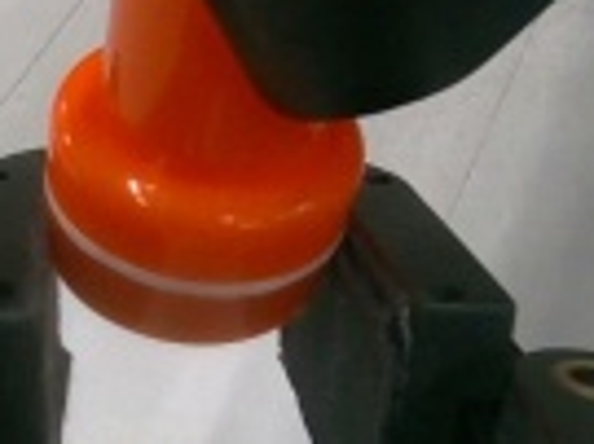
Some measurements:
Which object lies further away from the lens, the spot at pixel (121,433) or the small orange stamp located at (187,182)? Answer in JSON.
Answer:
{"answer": "spot at pixel (121,433)"}
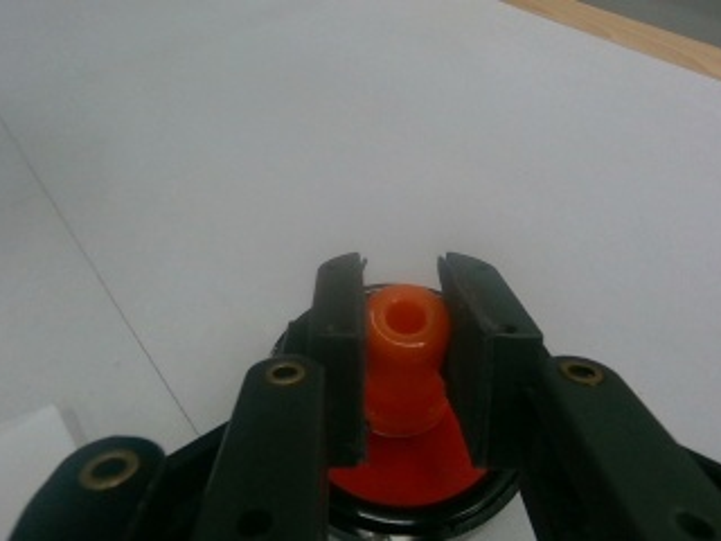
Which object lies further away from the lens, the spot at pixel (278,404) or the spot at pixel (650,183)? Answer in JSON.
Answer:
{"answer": "spot at pixel (650,183)"}
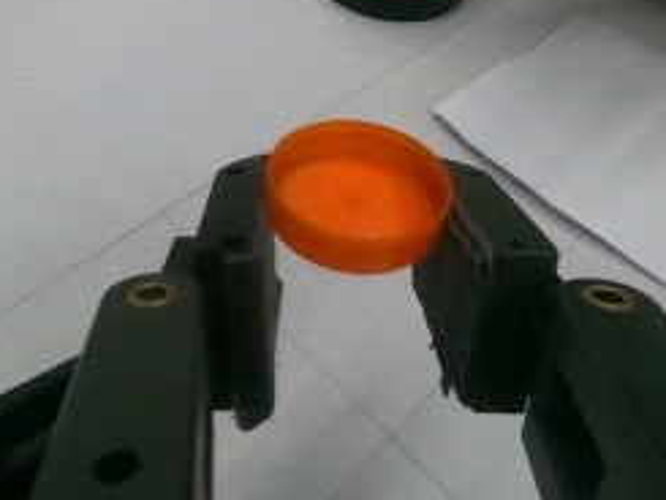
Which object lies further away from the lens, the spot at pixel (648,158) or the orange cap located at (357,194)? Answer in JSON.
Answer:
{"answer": "spot at pixel (648,158)"}
